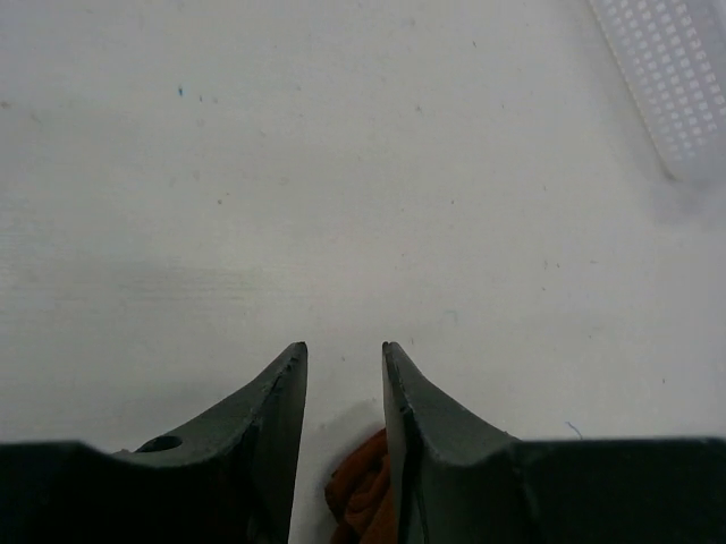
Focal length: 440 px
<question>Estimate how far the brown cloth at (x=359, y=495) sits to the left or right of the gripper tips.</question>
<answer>Right 2mm</answer>
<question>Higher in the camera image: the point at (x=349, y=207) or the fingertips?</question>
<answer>The point at (x=349, y=207)</answer>
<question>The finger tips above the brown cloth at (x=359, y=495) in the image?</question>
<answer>Yes</answer>
